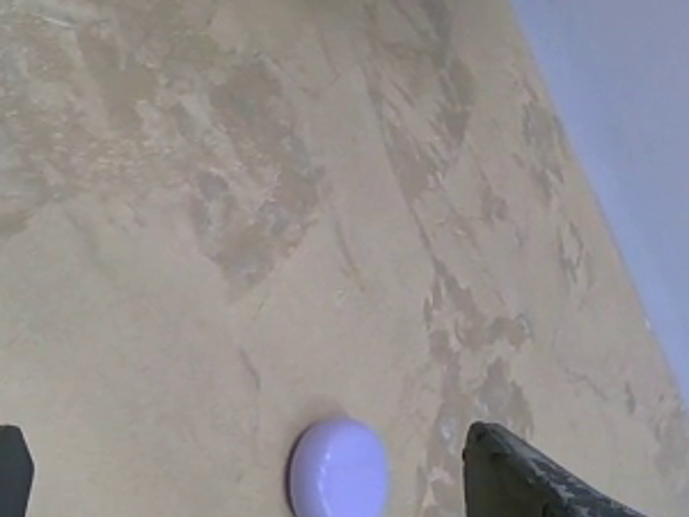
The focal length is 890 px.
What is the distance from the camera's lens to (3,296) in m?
0.260

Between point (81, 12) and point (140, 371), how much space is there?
0.122 meters

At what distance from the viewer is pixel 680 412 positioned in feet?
2.341

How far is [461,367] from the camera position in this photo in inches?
18.18

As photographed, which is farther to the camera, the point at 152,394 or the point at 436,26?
the point at 436,26

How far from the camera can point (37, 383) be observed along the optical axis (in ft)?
0.873

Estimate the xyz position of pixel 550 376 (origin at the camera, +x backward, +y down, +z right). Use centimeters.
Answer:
(-54.0, 7.1, 12.3)

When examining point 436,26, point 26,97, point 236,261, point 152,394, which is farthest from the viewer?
point 436,26

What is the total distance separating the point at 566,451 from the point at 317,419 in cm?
23.7

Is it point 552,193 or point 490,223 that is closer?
point 490,223

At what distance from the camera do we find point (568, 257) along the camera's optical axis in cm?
57.8

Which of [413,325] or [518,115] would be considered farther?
[518,115]

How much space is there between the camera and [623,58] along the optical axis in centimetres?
57.1

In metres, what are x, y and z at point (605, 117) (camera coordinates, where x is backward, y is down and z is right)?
(-0.605, -0.093, 0.172)

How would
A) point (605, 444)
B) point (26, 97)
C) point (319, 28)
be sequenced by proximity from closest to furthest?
point (26, 97)
point (319, 28)
point (605, 444)

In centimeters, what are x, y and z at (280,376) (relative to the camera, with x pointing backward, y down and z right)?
(-35.2, 4.7, -2.6)

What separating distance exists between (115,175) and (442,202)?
0.209 m

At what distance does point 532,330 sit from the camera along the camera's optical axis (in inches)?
20.75

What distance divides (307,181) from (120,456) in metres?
0.146

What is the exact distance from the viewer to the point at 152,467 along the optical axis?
11.72 inches

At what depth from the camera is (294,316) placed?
36.2 cm

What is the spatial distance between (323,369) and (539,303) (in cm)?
20.7

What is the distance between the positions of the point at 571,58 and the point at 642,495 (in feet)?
1.008
